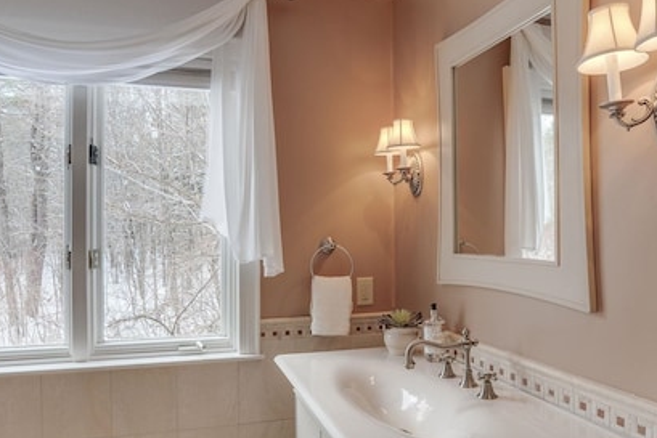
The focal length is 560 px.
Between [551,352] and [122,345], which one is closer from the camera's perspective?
[551,352]

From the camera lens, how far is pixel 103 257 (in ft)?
7.31

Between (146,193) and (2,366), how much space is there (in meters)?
0.82

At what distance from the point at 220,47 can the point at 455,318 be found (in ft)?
4.48

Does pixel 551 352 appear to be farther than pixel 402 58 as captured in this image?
No

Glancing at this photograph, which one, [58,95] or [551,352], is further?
[58,95]

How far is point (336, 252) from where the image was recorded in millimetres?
2401

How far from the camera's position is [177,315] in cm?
230

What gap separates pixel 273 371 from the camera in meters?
2.30

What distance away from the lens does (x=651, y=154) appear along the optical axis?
3.66 ft

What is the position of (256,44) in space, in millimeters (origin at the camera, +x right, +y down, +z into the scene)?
(-272, -669, 2232)

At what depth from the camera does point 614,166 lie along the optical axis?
1.22 metres

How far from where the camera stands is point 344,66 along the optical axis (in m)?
2.44

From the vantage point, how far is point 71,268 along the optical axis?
219cm

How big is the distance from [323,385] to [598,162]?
3.17 feet

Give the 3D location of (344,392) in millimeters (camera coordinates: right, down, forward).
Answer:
(51, 530, 1679)

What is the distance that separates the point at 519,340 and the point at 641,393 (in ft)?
1.47

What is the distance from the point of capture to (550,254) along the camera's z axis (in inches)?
55.3

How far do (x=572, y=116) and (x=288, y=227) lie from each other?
1.30 m

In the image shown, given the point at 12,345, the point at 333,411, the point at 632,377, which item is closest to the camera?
the point at 632,377

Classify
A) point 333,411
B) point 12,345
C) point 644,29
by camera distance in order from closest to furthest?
1. point 644,29
2. point 333,411
3. point 12,345

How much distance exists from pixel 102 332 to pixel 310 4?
5.19 feet

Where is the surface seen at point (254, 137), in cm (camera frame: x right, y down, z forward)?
(-28, -31, 218)
